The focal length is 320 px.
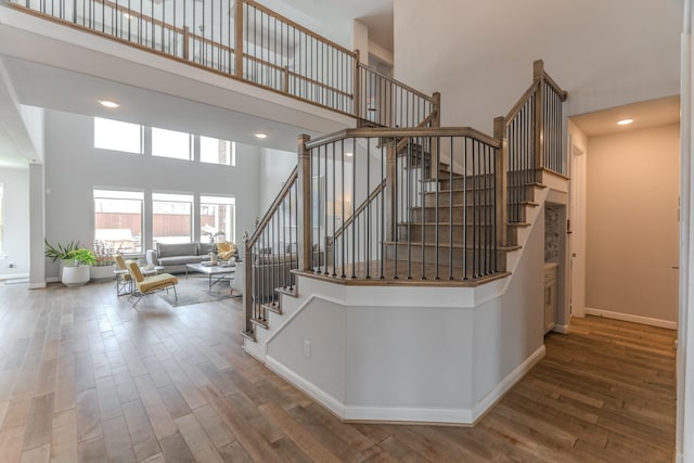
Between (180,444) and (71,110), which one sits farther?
(71,110)

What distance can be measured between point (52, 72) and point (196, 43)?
5.69m

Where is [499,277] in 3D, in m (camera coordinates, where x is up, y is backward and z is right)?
(-0.33, -2.30, 1.10)

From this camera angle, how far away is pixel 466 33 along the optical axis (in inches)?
178

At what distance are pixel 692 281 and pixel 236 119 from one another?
447 centimetres

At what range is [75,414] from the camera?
7.18 ft

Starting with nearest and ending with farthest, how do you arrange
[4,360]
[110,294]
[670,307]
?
1. [4,360]
2. [670,307]
3. [110,294]

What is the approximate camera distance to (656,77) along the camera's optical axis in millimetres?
3078

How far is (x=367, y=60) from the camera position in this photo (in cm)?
689

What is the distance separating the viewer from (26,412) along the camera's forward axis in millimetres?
2205

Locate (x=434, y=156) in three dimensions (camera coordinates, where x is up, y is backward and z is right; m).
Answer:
(0.98, -4.18, 1.14)

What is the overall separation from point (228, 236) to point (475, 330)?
9352mm

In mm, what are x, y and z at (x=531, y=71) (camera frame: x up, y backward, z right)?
(1965, -3906, 2264)

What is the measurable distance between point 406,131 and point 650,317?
171 inches

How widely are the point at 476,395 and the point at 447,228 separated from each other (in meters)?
1.48

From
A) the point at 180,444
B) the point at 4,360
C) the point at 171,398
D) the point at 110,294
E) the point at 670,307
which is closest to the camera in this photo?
the point at 180,444

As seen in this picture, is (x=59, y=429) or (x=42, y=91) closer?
(x=59, y=429)

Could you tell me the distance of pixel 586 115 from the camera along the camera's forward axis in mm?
3547

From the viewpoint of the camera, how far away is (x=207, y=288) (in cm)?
637

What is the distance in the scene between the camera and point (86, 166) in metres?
7.55

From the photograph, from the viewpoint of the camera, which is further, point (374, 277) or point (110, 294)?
point (110, 294)

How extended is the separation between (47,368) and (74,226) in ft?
20.0

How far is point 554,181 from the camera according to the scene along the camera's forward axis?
11.0ft
